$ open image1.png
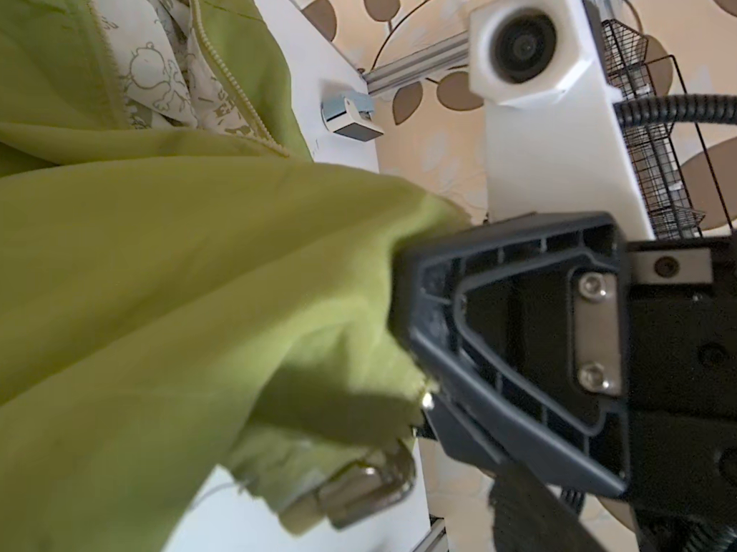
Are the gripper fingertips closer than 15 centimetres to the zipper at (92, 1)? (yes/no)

no

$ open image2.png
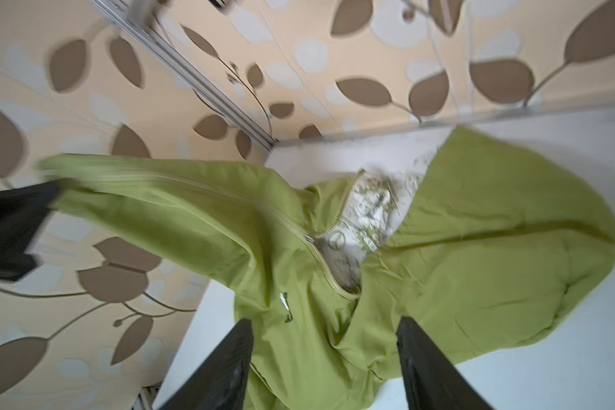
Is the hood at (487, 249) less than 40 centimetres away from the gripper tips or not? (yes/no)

yes

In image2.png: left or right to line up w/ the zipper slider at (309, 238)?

left

